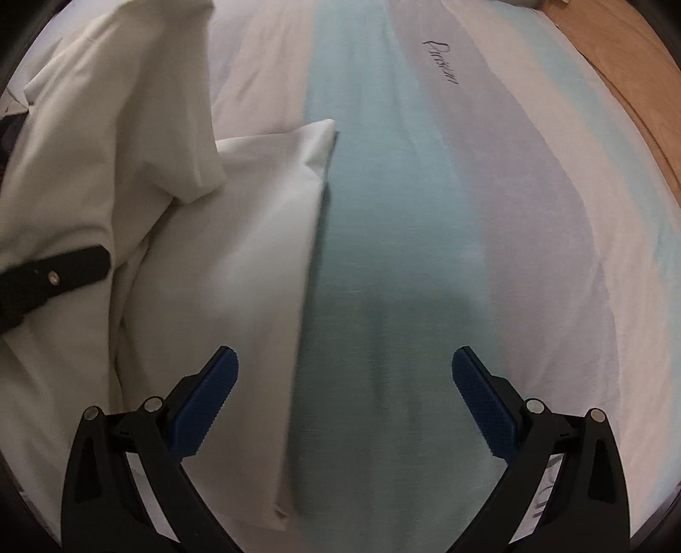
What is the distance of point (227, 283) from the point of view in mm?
181

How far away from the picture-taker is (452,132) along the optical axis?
233mm

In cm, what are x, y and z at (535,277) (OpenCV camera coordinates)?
(15.1, 0.0, 16.7)

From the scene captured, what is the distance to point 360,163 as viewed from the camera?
8.46 inches

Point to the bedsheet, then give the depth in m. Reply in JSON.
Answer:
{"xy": [425, 212], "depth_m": 0.194}

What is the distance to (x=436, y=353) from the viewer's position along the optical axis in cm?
16.4

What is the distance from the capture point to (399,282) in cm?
17.8

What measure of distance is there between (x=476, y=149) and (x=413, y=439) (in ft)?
0.877

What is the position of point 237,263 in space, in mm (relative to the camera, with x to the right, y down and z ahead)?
(-81, -10, 186)

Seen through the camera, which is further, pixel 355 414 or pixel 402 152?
pixel 402 152

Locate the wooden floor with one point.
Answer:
(638, 106)

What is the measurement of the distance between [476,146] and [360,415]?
0.271 metres

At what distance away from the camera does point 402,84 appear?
27.6 centimetres

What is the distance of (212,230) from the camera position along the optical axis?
196mm

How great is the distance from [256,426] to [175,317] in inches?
4.09

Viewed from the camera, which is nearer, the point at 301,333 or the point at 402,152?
the point at 301,333

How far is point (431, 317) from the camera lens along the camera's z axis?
170 millimetres

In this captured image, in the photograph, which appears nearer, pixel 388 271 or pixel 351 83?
pixel 388 271

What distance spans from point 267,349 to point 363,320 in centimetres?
6.8

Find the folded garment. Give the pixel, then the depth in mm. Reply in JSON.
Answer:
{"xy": [238, 238], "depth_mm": 193}
